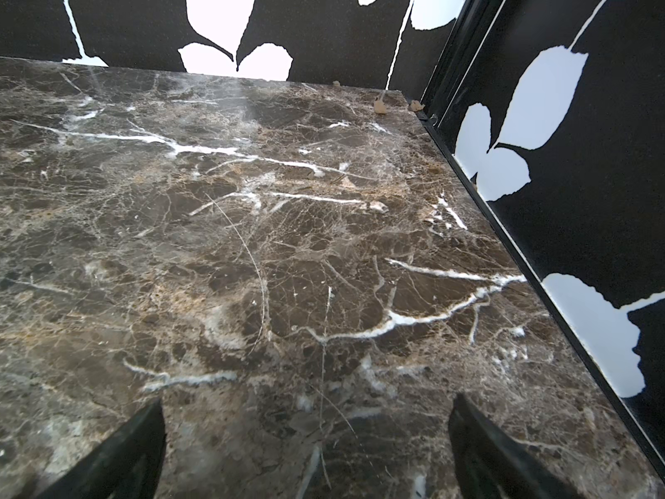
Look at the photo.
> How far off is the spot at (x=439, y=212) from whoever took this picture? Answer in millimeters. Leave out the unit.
277
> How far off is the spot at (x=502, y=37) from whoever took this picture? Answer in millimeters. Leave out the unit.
372
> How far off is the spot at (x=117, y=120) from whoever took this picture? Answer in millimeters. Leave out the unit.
241
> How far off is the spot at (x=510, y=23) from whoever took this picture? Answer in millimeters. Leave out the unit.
362
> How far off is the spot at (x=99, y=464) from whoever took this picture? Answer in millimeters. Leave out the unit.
60
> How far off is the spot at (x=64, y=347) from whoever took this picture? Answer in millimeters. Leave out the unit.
130
